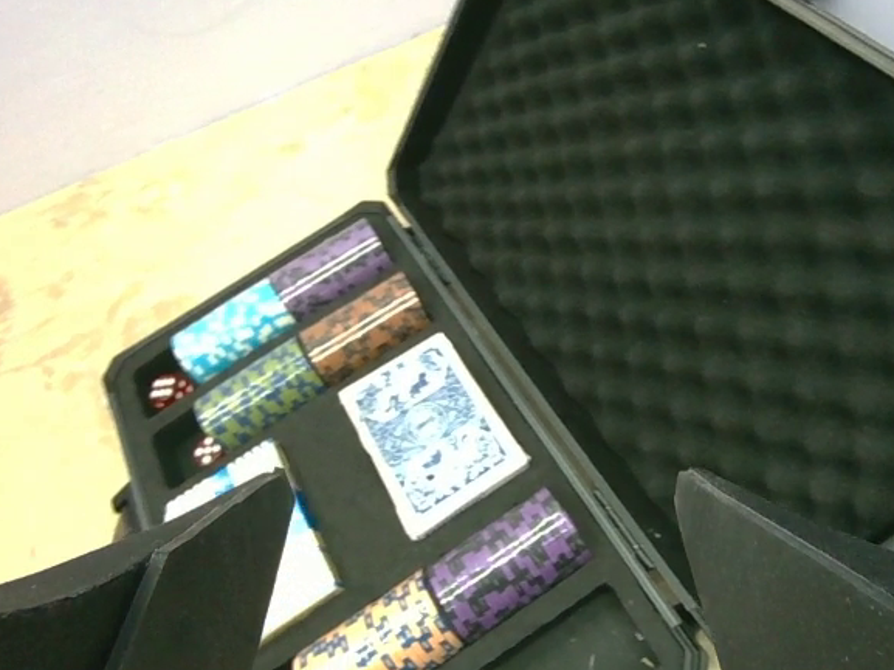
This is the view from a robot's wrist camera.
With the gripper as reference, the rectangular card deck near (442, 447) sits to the left.
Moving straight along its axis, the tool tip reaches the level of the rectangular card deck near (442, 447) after 0.12 m.
